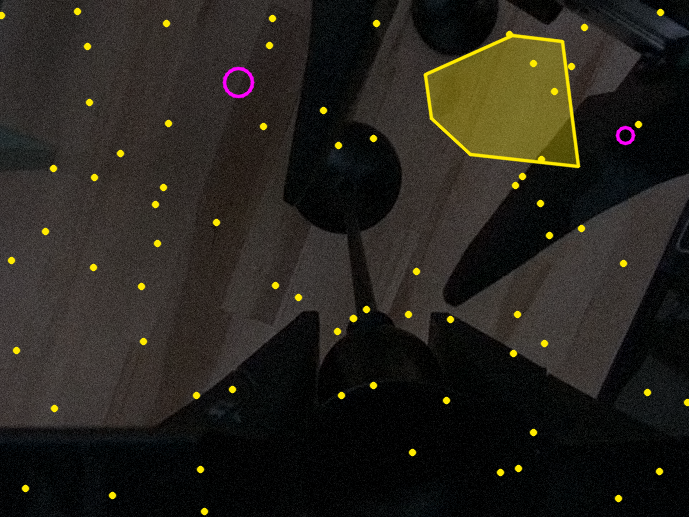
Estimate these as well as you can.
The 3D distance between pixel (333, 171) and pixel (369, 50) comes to 15.3 centimeters.
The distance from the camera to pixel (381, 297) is 39.2 centimeters.
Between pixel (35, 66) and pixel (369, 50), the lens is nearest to pixel (369, 50).
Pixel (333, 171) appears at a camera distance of 27.7 centimeters.
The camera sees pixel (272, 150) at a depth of 35.8 centimeters.
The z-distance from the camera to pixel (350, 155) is 27.4 centimeters.
